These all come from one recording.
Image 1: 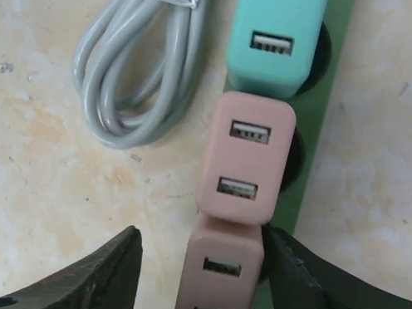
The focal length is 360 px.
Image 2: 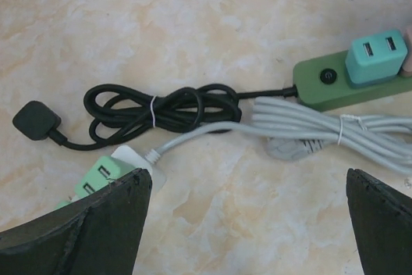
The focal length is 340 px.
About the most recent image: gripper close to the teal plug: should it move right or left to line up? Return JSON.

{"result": "right"}

